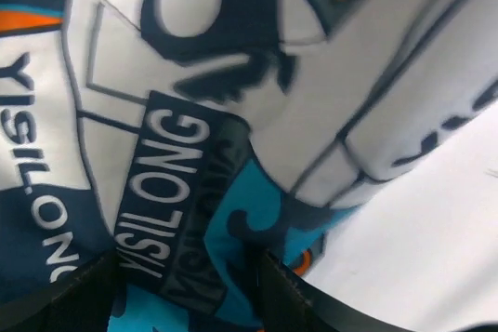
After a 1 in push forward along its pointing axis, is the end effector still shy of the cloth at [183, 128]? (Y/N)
N

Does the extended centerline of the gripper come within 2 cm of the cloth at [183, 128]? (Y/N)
N

